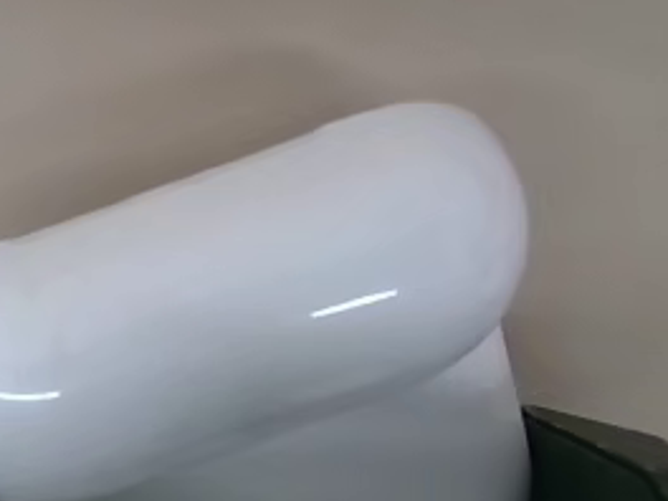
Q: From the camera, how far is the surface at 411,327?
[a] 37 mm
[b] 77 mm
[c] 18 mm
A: [b] 77 mm
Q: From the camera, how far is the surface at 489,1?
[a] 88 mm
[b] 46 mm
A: [a] 88 mm
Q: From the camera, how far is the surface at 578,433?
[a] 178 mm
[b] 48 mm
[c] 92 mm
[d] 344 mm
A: [c] 92 mm
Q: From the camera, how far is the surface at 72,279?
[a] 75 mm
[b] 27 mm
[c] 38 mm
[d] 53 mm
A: [a] 75 mm
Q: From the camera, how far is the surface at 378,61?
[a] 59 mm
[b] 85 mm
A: [b] 85 mm
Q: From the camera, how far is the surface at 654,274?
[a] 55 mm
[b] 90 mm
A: [b] 90 mm
